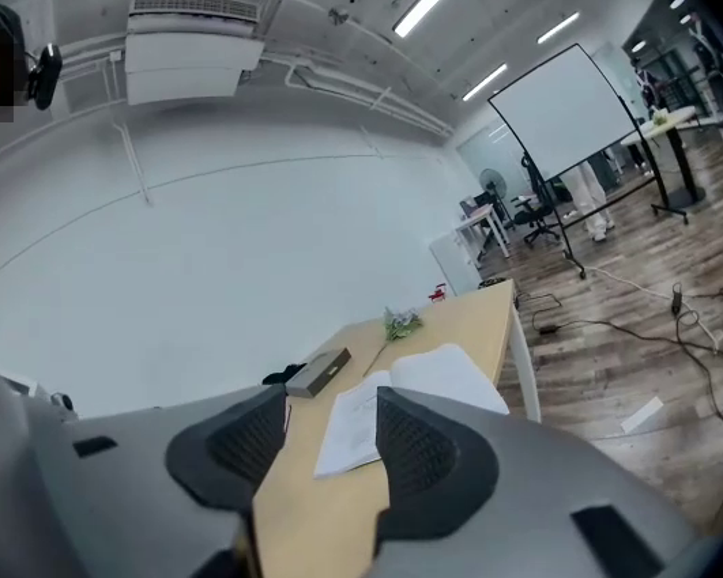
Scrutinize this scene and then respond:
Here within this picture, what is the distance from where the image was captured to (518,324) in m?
0.629

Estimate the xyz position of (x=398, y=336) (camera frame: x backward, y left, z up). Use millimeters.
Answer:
(-744, -136, -174)

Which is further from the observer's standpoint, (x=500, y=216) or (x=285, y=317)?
(x=500, y=216)

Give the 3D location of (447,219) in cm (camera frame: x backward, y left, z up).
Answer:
(-317.4, -140.4, 111.5)

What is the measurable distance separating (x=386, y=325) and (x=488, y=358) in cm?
42.0

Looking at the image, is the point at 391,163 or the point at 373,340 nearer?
the point at 373,340

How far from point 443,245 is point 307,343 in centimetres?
196.9

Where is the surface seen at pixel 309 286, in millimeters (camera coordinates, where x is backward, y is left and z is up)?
(-1309, 337, 18)

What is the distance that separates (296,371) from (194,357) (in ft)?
1.719

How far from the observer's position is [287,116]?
171.4 centimetres

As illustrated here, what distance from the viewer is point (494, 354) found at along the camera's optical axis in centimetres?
39.1

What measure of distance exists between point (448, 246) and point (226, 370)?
2458mm

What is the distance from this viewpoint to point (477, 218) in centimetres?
293.5

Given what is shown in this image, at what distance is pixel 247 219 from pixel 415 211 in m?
2.092

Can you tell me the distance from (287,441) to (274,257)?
1037 millimetres

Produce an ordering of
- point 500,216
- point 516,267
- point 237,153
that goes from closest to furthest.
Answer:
1. point 237,153
2. point 516,267
3. point 500,216

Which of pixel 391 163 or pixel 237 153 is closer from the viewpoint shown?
pixel 237 153

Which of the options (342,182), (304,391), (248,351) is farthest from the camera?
(342,182)

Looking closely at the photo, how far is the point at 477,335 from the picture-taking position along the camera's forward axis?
48.8 cm

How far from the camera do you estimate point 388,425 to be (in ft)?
0.286

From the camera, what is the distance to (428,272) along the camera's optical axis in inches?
90.02

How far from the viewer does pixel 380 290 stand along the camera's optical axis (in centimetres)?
172.0

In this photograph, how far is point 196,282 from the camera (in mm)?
875
